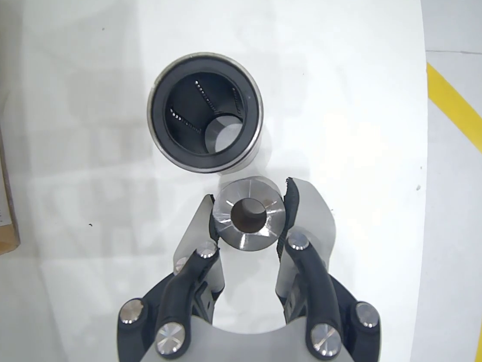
### Can the hand, opened 6 cm, get around the small steel sleeve near x=267, y=222? Reply YES or NO.
YES

### How wide is the larger black-lined bearing near x=206, y=112 where the fingers would close on it? Tell me briefly.
5 cm, roughly.

### Is the larger black-lined bearing near x=206, y=112 farther from the camera than the small steel sleeve near x=267, y=222, or is it the other way around? Tell me briefly.
The larger black-lined bearing.

### Give me the depth of the desk near x=354, y=105. Tell me briefly.
I'd say 15 cm.

### Taking depth into account, what's the distance between the small steel sleeve near x=267, y=222 and the larger black-lined bearing near x=206, y=112? Tell me briefly.
It's about 8 cm.

